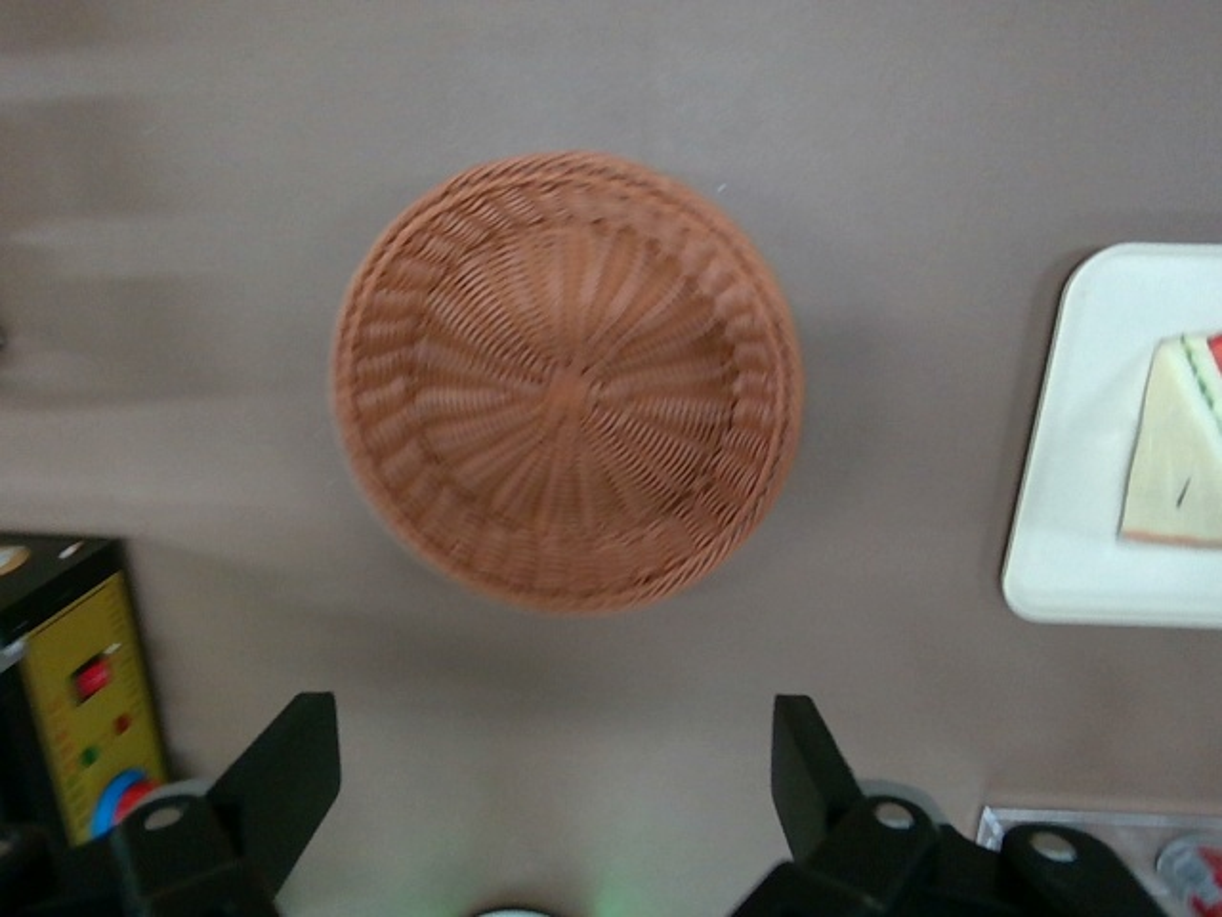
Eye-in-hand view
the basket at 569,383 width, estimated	29 centimetres.
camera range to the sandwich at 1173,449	51 centimetres.
